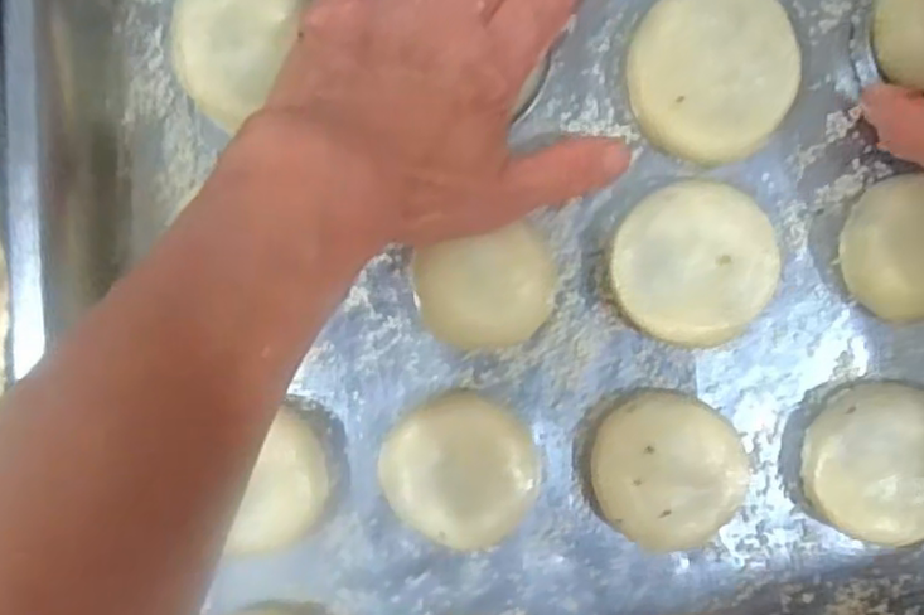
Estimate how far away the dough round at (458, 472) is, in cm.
33.6
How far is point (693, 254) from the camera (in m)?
0.319
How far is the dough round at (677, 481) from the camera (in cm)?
33.8
